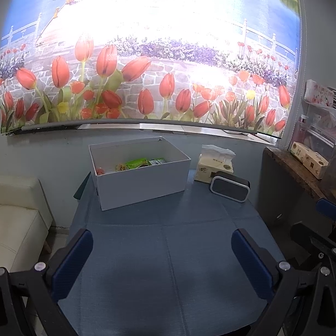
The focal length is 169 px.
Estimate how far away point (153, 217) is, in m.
0.458
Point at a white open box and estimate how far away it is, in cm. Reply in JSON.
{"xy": [139, 181], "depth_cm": 45.9}
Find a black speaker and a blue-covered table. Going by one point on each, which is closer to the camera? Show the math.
Black speaker: at (231, 186), depth ≈ 54.0 cm
Blue-covered table: at (166, 260), depth ≈ 35.2 cm
Compare the depths: 35.2 < 54.0
Closer to the camera: blue-covered table
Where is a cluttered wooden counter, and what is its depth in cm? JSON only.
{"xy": [303, 169], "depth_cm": 60.9}
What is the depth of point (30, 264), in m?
0.557
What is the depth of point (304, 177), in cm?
54.6
